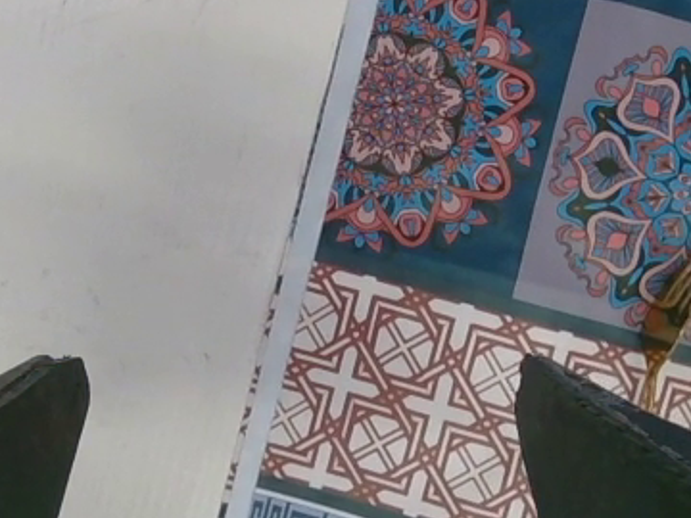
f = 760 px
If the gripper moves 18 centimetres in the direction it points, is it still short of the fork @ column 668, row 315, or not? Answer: No.
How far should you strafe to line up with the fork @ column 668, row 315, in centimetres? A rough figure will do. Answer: Should be 14 centimetres to the right.
